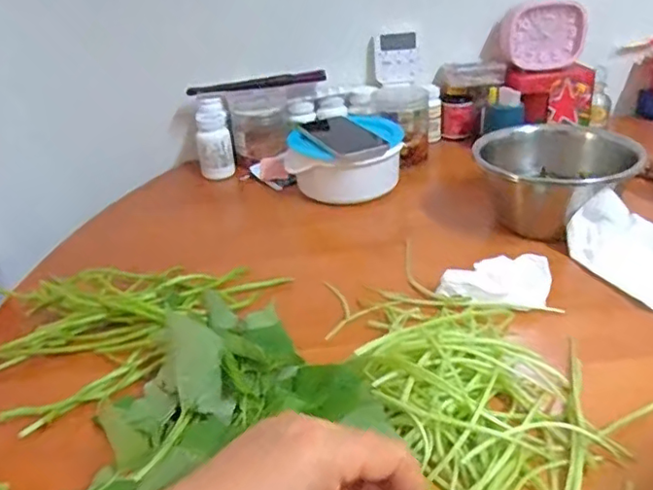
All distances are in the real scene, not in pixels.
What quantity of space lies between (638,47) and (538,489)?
0.854 metres

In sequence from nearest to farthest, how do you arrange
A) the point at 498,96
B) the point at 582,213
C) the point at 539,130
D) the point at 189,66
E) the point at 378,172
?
1. the point at 582,213
2. the point at 539,130
3. the point at 378,172
4. the point at 498,96
5. the point at 189,66

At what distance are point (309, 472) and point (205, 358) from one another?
0.607 feet

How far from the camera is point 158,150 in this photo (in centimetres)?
101.4

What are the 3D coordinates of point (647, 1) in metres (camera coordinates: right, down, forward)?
(0.559, -0.423, 1.009)

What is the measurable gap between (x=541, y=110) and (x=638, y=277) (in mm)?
424

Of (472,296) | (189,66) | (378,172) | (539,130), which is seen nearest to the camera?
(472,296)

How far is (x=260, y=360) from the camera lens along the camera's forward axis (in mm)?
413

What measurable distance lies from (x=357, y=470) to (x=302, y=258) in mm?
430

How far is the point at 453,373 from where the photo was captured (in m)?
0.424

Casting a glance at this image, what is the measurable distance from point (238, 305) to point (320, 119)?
471mm

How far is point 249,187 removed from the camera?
2.817 ft

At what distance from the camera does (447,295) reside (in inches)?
21.46

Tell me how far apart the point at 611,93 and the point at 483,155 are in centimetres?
44.2

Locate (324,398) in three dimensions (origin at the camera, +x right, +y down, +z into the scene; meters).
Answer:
(-0.002, 0.104, 0.396)

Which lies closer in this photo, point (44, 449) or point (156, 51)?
point (44, 449)

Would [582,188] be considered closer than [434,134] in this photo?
Yes

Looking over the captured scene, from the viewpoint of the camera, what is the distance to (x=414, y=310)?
52.5 centimetres

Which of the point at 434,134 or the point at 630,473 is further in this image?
the point at 434,134

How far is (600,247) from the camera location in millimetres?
596

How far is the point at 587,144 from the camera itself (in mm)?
663

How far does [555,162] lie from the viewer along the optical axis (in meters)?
0.678

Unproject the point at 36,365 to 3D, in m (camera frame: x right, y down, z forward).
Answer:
(-0.258, 0.107, 0.517)
